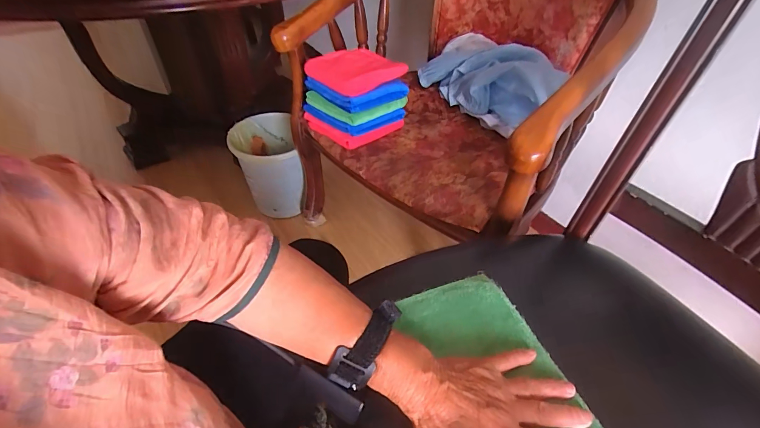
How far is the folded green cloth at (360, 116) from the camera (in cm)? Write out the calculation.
Edge pixels: (306, 100), (405, 105)
True size: about 22.3 cm
Apparent size = sqrt((405 - 306)^2 + (105 - 100)^2) = 99 px
Focal length: about 360 px
Depth = focal length * true size / apparent size = 360 * 22.3 / 99 = 81.1 cm
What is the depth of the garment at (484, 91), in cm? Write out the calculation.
Edge pixels: (446, 44), (539, 107)
True size: about 26.5 cm
Apparent size = sqrt((539 - 446)^2 + (107 - 44)^2) = 112 px
Depth = focal length * true size / apparent size = 360 * 26.5 / 112 = 85.2 cm
